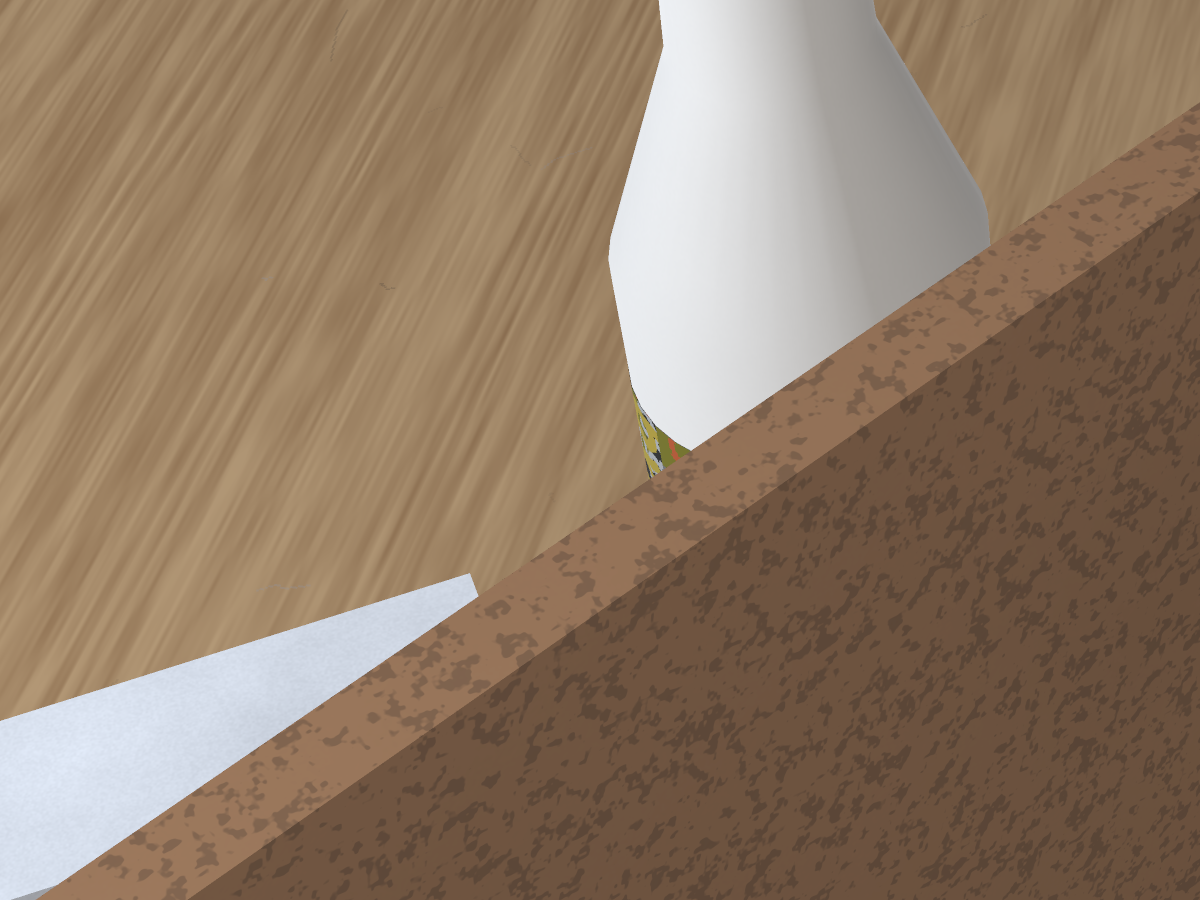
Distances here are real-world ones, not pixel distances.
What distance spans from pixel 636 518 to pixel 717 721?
1.16 inches

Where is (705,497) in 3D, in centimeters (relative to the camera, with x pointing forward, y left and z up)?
(35.9, -1.2, -0.5)

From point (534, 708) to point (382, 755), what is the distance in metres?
0.020

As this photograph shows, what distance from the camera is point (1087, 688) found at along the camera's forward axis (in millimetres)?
424

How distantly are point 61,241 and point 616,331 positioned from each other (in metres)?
0.140

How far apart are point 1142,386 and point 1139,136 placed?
0.346 meters

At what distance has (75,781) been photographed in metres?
0.597

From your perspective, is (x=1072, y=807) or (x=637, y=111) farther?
(x=637, y=111)

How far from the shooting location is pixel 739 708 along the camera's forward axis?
375 millimetres

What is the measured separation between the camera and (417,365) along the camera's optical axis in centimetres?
71.2

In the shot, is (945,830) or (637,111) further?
(637,111)

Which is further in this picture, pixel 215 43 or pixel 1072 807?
pixel 215 43

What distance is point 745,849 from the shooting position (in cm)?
39.0

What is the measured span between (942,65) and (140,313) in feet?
0.637

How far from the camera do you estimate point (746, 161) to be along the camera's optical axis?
48.0cm

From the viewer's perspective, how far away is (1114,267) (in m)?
0.380

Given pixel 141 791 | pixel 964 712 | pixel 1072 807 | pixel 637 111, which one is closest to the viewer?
pixel 964 712

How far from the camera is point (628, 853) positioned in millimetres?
375

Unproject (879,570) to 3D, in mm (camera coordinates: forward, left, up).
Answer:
(380, -32, -14)

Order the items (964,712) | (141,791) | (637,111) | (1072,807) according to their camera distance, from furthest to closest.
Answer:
(637,111) > (141,791) > (1072,807) > (964,712)

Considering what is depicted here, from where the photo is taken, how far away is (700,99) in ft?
1.573

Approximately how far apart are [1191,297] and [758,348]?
10.9cm

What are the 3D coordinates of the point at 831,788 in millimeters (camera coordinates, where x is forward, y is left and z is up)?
(396, -28, -41)
